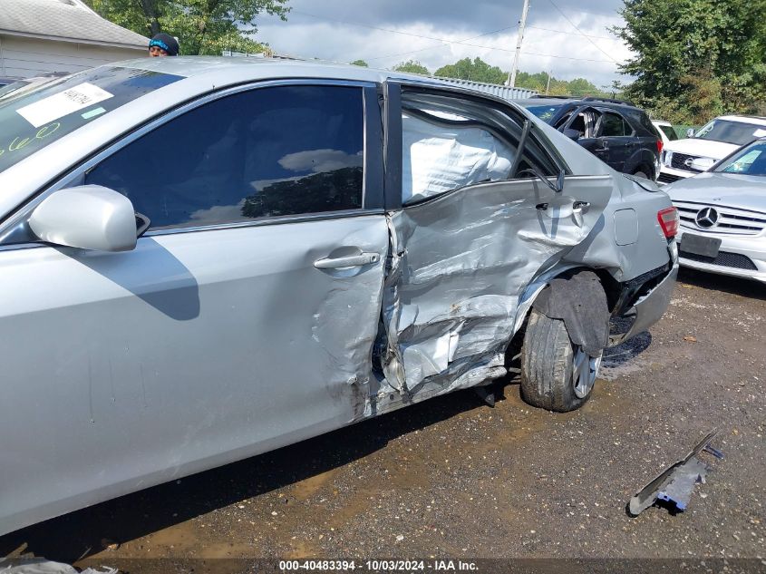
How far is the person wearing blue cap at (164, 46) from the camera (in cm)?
492.2
